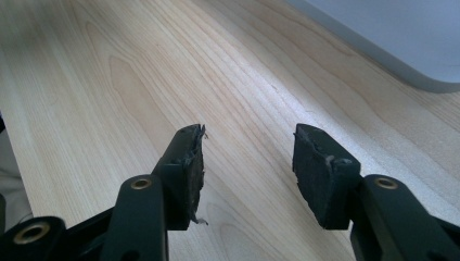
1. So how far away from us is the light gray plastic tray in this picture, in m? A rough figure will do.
The light gray plastic tray is at a depth of 0.13m.
